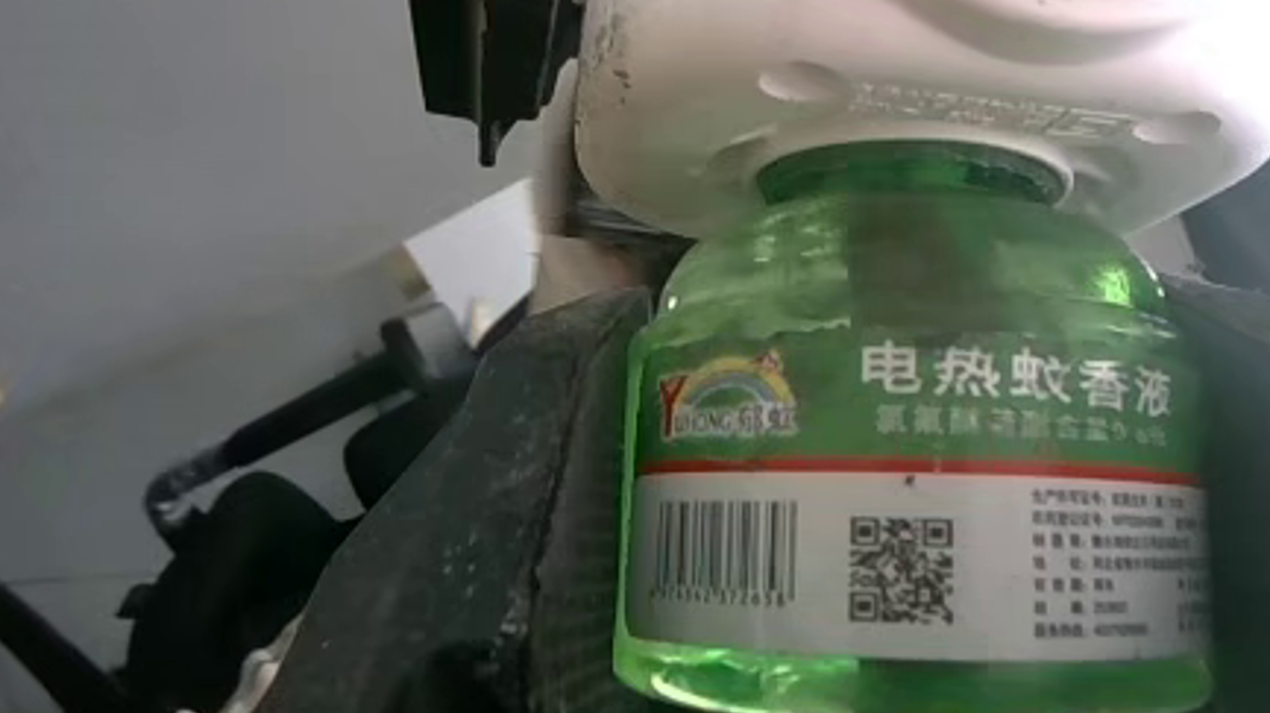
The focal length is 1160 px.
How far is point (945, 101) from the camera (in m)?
0.082
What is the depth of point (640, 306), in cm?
8.7
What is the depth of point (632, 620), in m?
0.080
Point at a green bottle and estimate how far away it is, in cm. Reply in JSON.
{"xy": [913, 503], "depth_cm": 7.2}
